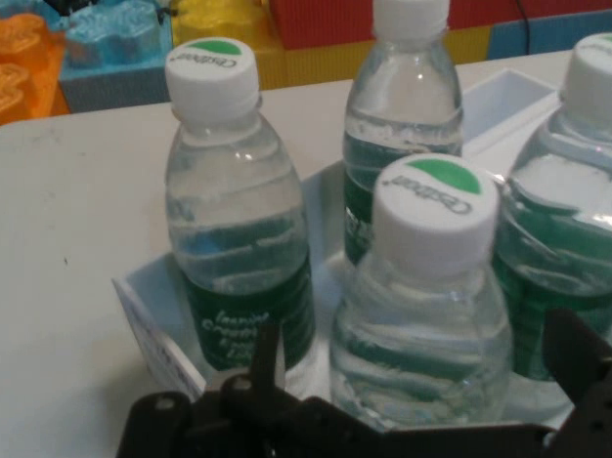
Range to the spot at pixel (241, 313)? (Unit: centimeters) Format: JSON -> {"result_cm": 25.4}
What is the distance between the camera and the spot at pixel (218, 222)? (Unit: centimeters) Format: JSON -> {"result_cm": 22.8}
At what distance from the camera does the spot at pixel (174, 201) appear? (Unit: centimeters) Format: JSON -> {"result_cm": 23.1}
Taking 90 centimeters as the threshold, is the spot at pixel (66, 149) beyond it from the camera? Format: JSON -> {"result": false}
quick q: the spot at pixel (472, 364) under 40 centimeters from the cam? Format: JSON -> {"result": true}
